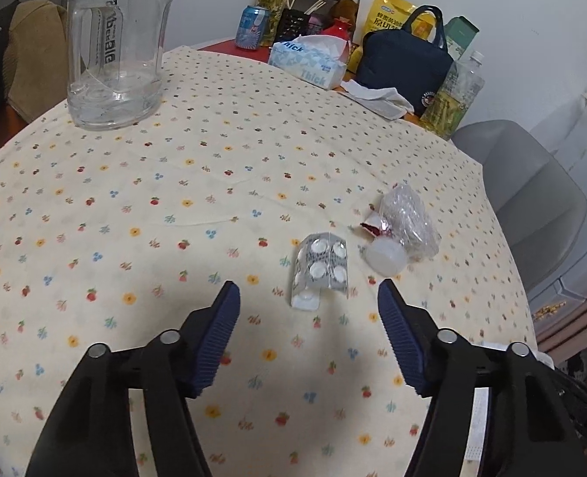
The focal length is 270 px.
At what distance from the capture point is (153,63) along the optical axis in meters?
0.213

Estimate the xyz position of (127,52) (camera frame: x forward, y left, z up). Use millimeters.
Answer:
(175, 165, 173)

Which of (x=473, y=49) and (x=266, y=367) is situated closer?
(x=266, y=367)

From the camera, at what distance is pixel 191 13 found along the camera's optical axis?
699 millimetres

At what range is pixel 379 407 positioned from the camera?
0.455 ft

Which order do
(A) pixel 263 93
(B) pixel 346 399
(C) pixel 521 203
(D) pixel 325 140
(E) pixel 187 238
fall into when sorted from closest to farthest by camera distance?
(B) pixel 346 399
(E) pixel 187 238
(D) pixel 325 140
(A) pixel 263 93
(C) pixel 521 203

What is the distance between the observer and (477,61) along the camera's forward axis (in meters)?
0.378

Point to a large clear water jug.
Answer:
(116, 38)

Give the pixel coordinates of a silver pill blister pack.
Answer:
(321, 269)

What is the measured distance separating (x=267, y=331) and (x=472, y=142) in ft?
2.468

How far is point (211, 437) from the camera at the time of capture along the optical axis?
105 mm

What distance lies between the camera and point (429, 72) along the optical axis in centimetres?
47.5

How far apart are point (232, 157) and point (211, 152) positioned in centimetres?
2.1

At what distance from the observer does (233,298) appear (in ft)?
0.360

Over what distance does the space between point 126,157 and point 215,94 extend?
6.92 inches

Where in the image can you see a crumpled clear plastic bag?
(408, 221)

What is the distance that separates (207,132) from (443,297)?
28.5 centimetres

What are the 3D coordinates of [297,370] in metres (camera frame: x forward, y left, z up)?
(0.143, -0.001, -0.077)

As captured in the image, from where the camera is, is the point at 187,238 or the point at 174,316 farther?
the point at 187,238

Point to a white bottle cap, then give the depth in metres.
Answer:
(386,259), 0.191 metres

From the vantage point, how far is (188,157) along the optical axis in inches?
8.86
